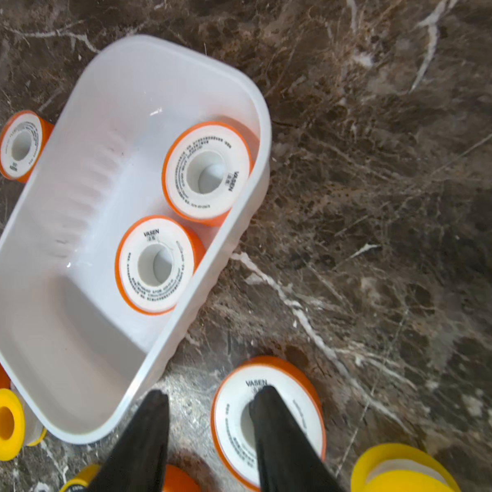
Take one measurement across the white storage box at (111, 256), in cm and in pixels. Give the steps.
Physical size ≈ 24.5 cm
Edge pixels: (34, 412), (211, 58)
Size in the image = √((211 - 34)² + (412 - 58)²) = 396 px
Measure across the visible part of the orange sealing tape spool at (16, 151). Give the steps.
Physical size ≈ 7.2 cm
Edge pixels: (5, 177), (35, 113)
Size in the image = √((35 - 5)² + (177 - 113)²) = 71 px
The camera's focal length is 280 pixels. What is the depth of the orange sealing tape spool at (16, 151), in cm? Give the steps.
Depth = focal length × physical size / size in the image = 280 × 7.2 / 71 = 28.4 cm
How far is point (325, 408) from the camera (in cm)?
18.3
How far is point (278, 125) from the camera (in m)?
0.216
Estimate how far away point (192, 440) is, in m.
0.213
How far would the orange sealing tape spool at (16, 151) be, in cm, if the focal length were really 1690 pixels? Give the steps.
Depth = focal length × physical size / size in the image = 1690 × 7.2 / 71 = 171.4 cm
